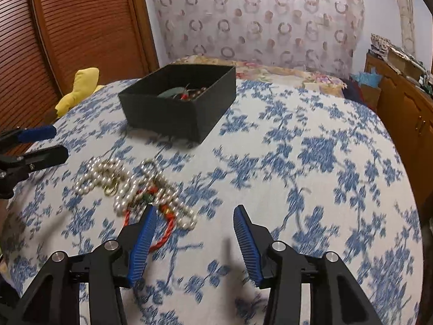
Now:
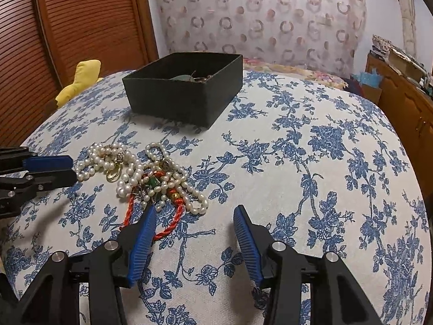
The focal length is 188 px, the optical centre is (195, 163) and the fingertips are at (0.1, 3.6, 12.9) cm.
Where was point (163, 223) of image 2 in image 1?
[156, 236]
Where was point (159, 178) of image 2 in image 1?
[152, 195]
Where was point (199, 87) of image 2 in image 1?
[190, 105]
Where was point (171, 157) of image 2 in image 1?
[164, 173]
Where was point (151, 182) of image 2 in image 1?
[145, 198]
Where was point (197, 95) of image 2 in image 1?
[189, 112]
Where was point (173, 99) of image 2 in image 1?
[166, 115]
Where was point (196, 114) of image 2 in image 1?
[188, 129]
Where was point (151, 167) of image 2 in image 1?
[146, 184]
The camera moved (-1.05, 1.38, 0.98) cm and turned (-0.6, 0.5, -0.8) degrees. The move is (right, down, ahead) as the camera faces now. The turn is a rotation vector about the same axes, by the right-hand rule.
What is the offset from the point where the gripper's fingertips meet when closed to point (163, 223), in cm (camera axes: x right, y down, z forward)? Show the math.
Match in image 1: (156, 236)
Lens distortion: too large to triangulate
Depth by eye ≈ 13.8 cm
Right of the camera ≈ -2.4 cm
Down from the camera ≈ 4.6 cm
From the fingertips = (right, down, depth) − fingertips = (-2.4, 4.6, 13.8) − (0.1, 3.6, 12.9) = (-2.5, 1.0, 0.9) cm
Between the fingers? maybe
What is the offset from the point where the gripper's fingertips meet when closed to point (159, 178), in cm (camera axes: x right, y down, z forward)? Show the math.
Match in image 1: (152, 195)
Lens distortion: small
Without the rotation = (152, 195) rotated by (0.6, -0.5, 0.8) degrees = (150, 192)
Shift in y = 192 − 178 = 14 px
Pixels from centre = 192 − 163 = 29 px
Depth = (focal length × move down − pixels from centre × move ahead) ÷ shift = (188 × 1.38 − 29 × 0.98) ÷ 14 = (259.44 − 28.42) ÷ 14 = 231.02 ÷ 14 = 16.5 cm
Right of the camera = (x − centre x) × depth ÷ focal length = (159 − 195) × 16.5 ÷ 188 = -3.2 cm
Down from the camera = (y − centre y) × depth ÷ focal length = (178 − 163) × 16.5 ÷ 188 = 1.3 cm
From the fingertips = (right, down, depth) − fingertips = (-3.2, 1.3, 16.5) − (0.1, 3.6, 12.9) = (-3.3, -2.3, 3.6) cm
Between the fingers? no
